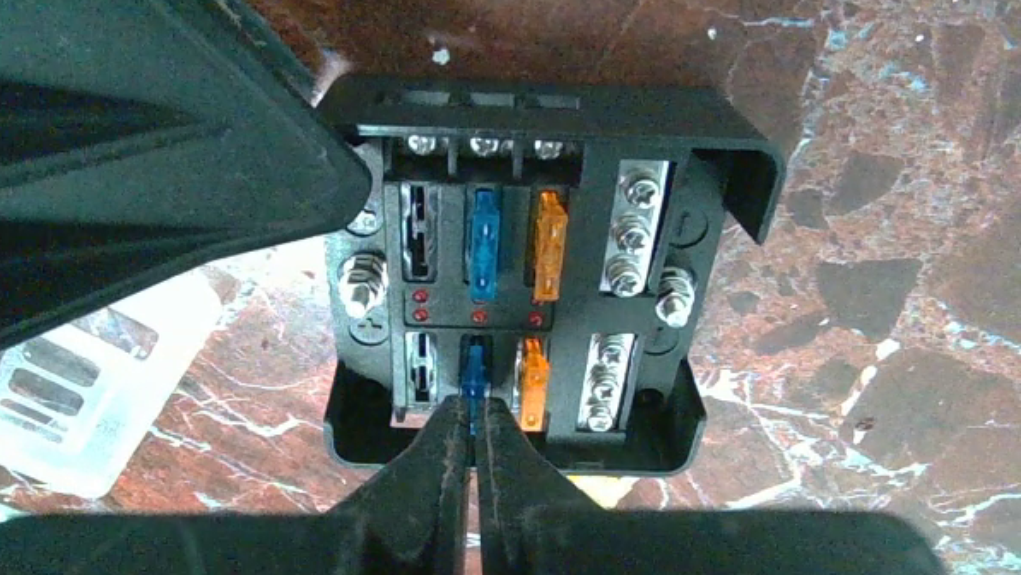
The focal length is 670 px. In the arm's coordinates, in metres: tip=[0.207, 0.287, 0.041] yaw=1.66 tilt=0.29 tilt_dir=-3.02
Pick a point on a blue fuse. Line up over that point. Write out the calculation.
Blue fuse: at (471, 367)
Spot straight below the gripper: (453, 386)
Error right in the image ≈ 0.005 m
Error up in the image ≈ 0.007 m
Image right, in the arm's axes = (cos(yaw), sin(yaw)) = (cos(1.66), sin(1.66)) = (-0.089, 0.996)
Image up, in the arm's axes = (-sin(yaw), cos(yaw)) = (-0.996, -0.089)
Move = error right * image right + error up * image up = 0.005 * (-0.089, 0.996) + 0.007 * (-0.996, -0.089) = (-0.007, 0.004) m
Goal = tip + move = (0.207, 0.287) + (-0.007, 0.004) = (0.200, 0.291) m
Length of the move = sqrt((-0.007)^2 + 0.004^2) = 0.008 m
Already lined up (within 0.02 m)? 0.008 < 0.02, so yes
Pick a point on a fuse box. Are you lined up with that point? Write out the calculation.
Fuse box: at (534, 293)
Spot straight below the gripper: (453, 386)
Error right in the image ≈ 0.017 m
Error up in the image ≈ 0.030 m
Image right, in the arm's axes = (cos(yaw), sin(yaw)) = (cos(1.66), sin(1.66)) = (-0.089, 0.996)
Image up, in the arm's axes = (-sin(yaw), cos(yaw)) = (-0.996, -0.089)
Move = error right * image right + error up * image up = 0.017 * (-0.089, 0.996) + 0.030 * (-0.996, -0.089) = (-0.031, 0.014) m
Goal = tip + move = (0.207, 0.287) + (-0.031, 0.014) = (0.176, 0.301) m
Length of the move = sqrt((-0.031)^2 + 0.014^2) = 0.034 m
Lined up (within 0.02 m)? 0.034 >= 0.02, so no
